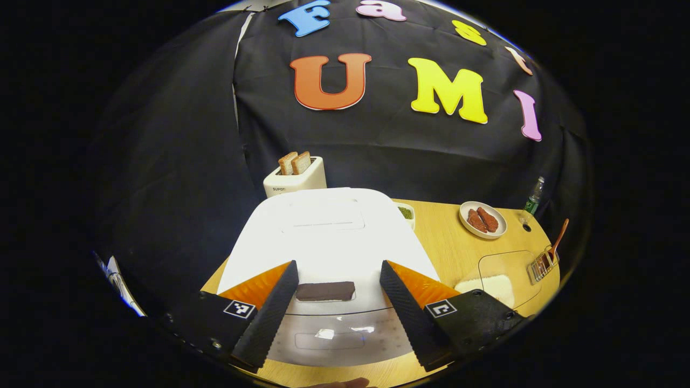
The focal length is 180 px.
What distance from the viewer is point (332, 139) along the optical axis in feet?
1.994

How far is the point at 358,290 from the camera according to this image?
0.138m

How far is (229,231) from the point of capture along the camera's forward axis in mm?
648

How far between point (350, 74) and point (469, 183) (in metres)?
0.686

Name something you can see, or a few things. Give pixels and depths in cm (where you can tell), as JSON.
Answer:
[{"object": "bottle", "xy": [532, 199]}, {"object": "wire chopstick holder", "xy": [541, 264]}, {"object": "wooden spoon", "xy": [558, 240]}, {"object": "white rice cooker", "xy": [323, 231]}, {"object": "white toaster", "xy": [295, 180], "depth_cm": 39.7}]

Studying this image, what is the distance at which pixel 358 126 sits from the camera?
1.892 feet

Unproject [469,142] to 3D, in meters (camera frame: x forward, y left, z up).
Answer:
(0.513, -0.489, 0.243)

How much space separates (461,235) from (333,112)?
24.71 inches

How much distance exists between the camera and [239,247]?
0.182 m

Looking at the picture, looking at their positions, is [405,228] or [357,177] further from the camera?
[357,177]

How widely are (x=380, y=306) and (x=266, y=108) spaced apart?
759 mm

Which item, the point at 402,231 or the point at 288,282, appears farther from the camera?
the point at 402,231

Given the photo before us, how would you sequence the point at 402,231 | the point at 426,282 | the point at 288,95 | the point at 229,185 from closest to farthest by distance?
the point at 426,282, the point at 402,231, the point at 288,95, the point at 229,185

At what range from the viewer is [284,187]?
387mm

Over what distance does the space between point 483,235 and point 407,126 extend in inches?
19.15

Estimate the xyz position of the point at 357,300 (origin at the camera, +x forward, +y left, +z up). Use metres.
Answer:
(0.127, -0.012, -0.104)

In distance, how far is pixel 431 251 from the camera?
365 mm

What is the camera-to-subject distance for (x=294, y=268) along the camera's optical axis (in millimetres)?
144
